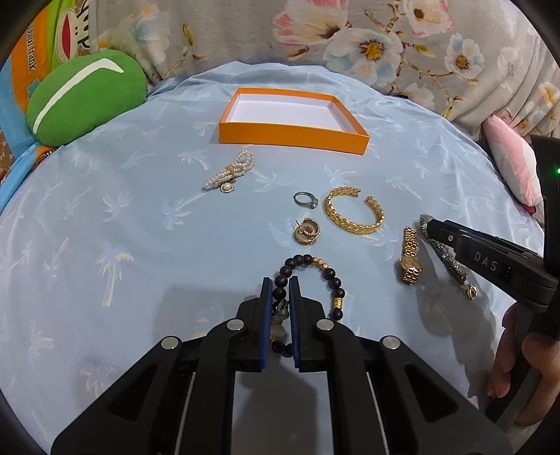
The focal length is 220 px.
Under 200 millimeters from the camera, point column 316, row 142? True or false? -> False.
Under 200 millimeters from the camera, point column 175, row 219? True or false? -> True.
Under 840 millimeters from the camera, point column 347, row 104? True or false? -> True.
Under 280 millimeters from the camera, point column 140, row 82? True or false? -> False.
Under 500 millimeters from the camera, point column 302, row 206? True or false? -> True.
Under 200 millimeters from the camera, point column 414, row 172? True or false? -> False.
